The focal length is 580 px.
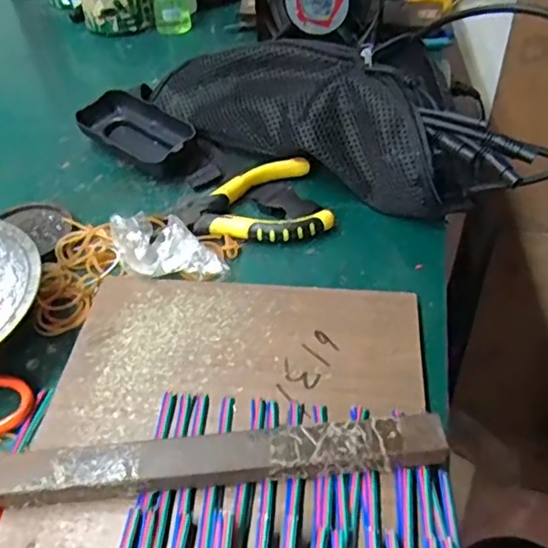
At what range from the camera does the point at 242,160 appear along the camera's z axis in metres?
0.47

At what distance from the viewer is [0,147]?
0.52 metres

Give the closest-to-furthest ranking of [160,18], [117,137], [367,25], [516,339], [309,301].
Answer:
[309,301] < [117,137] < [367,25] < [160,18] < [516,339]

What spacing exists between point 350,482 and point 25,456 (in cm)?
15.6

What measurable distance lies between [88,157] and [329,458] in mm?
337

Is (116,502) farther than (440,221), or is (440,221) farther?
(440,221)

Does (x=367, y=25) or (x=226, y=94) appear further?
(x=367, y=25)

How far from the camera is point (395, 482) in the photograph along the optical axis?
0.28 metres

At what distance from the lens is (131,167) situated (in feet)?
1.54

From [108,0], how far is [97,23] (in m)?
0.03

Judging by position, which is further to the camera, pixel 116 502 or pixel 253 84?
pixel 253 84

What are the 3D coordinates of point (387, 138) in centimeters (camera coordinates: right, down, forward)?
(7.6, -9.1, 39.1)

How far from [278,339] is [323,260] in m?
0.08

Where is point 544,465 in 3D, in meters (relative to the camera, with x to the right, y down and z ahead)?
(0.477, 0.338, 1.023)

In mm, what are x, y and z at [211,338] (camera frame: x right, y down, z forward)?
(-37, 38, 341)

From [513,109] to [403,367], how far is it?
22.54 inches

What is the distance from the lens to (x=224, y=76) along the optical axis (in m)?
0.46

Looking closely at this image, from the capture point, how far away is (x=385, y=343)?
33.5 centimetres

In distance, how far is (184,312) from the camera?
35.6 cm

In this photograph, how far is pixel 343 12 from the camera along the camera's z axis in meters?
0.54

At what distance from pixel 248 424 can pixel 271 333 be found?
0.199 feet

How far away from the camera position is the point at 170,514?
270mm

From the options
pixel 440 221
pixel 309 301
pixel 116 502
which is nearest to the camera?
pixel 116 502
